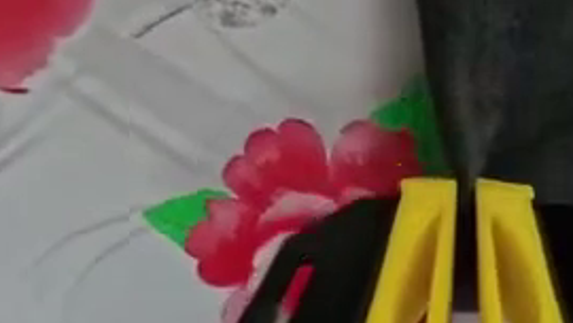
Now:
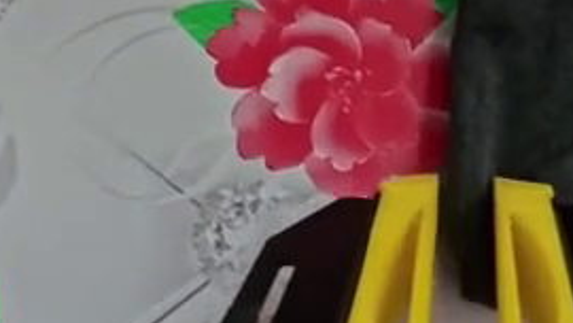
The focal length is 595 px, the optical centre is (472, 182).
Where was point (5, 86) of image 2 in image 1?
out of view
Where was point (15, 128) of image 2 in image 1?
out of view
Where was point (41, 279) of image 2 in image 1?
out of view
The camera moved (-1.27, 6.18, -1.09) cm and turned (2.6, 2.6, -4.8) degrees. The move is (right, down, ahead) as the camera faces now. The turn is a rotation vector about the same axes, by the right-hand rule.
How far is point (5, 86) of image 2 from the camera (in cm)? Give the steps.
Match in image 1: out of view, so can't triangulate
Estimated depth ≈ 14.8 cm
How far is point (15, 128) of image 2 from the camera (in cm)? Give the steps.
Match in image 1: out of view, so can't triangulate
Estimated depth ≈ 14.8 cm
